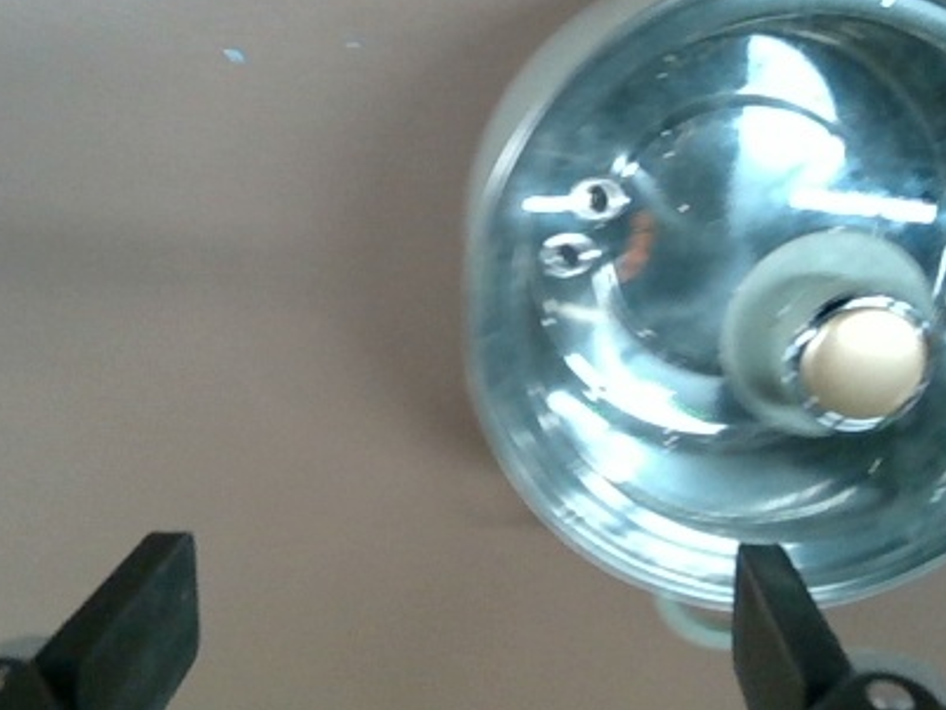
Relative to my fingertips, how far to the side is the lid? right 13.1 cm
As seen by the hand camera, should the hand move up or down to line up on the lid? up
